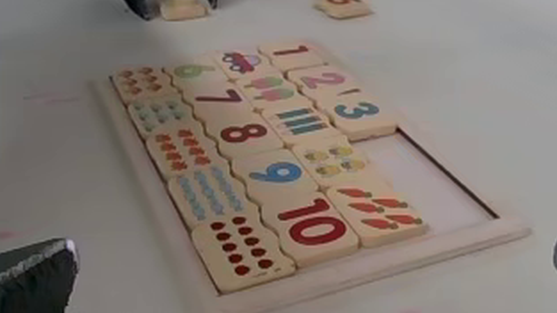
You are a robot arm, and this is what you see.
Edge to edge, the tile @ (241, 255) spans 2.7 centimetres.
The distance between the lens and the tile @ (241, 255) is 24.9 centimetres.
The range from the camera to the puzzle board is 27.0 centimetres.
